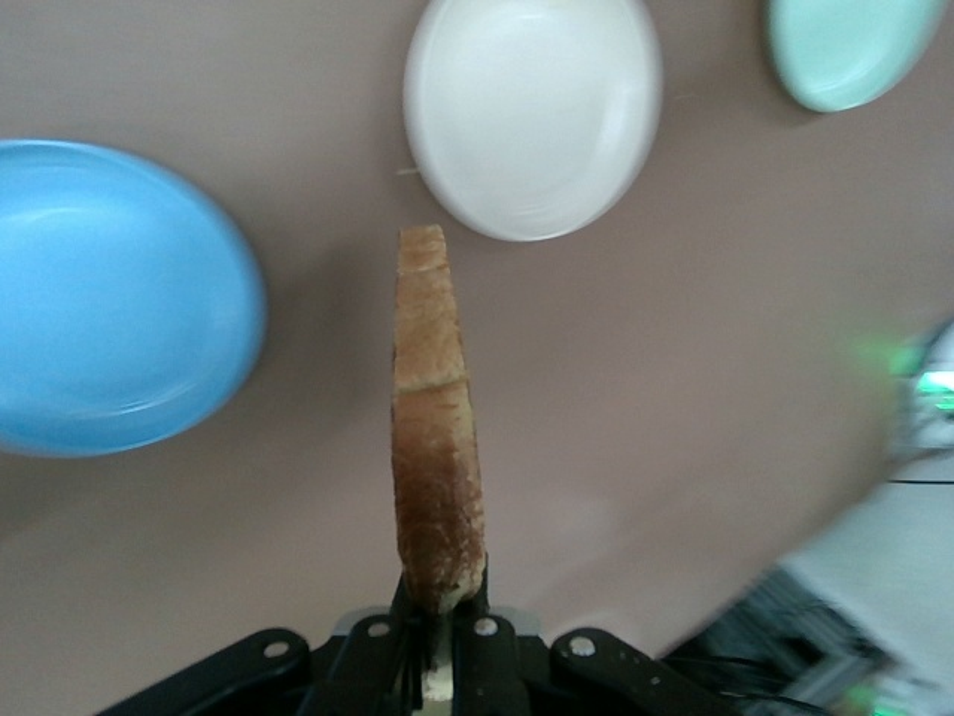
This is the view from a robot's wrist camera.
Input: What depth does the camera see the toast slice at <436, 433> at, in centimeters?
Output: The depth is 11.2 cm.
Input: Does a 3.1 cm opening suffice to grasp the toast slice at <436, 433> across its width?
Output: Yes.
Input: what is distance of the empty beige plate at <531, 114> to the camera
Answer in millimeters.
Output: It's roughly 441 mm from the lens.
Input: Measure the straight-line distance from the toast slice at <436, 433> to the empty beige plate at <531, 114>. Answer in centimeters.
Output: approx 39.0 cm
